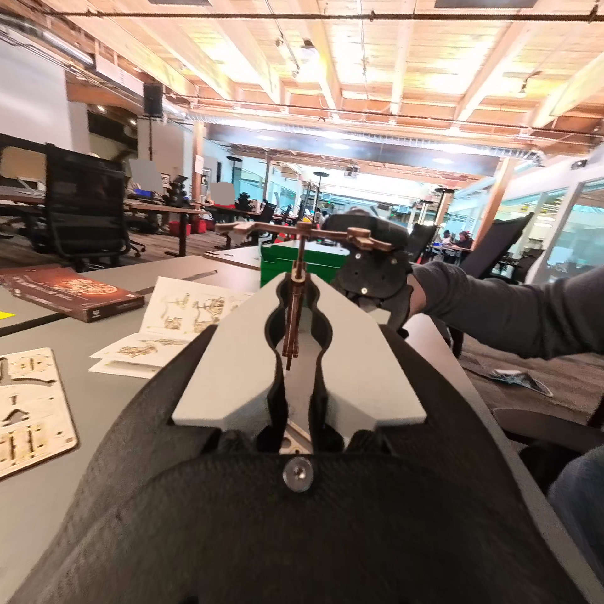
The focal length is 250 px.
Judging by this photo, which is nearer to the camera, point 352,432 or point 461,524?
point 461,524

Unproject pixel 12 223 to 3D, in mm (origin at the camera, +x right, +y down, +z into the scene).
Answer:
(-4050, -1088, 3545)

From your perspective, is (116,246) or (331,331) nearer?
(331,331)

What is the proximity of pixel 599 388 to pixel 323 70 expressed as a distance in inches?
205.05

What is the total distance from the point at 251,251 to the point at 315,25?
13.487ft

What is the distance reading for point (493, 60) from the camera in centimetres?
338.4

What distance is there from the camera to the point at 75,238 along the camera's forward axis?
1.713m

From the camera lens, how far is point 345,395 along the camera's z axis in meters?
0.070

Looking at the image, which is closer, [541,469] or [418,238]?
[541,469]

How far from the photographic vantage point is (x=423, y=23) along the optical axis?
3.247 m

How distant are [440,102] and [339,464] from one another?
6740mm

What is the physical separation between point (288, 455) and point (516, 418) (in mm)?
588

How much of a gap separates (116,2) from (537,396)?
6.649m

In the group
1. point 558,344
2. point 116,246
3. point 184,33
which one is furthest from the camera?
point 184,33

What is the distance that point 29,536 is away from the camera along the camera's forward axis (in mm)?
140

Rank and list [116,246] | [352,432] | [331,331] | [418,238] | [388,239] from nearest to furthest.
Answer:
[352,432] → [331,331] → [388,239] → [116,246] → [418,238]

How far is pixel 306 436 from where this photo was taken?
23.5 cm

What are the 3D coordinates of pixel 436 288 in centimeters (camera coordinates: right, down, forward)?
(16.1, -1.5, 30.5)

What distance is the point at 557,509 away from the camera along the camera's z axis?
27.7cm

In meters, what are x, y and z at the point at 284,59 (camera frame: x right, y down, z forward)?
(-0.318, -4.285, 4.499)

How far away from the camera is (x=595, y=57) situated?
3.312 meters

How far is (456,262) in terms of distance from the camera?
4.651m

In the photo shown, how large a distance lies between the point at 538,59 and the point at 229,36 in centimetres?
432.3
